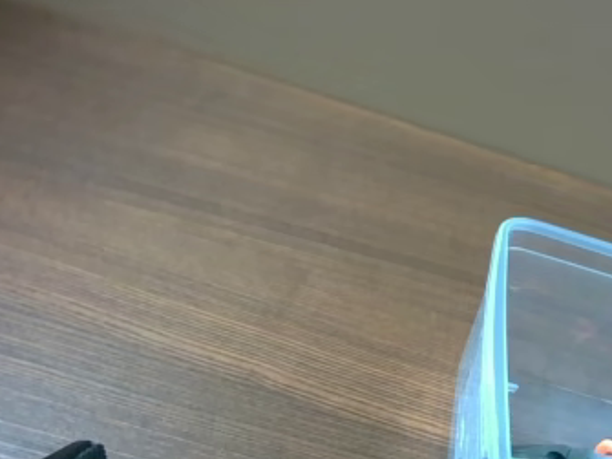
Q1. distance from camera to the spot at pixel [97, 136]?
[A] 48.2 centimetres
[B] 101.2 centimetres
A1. A

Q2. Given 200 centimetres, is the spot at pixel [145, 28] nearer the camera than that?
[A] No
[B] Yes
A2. B

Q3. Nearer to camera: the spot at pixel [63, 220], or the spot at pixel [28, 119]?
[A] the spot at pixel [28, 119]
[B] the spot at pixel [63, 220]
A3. B

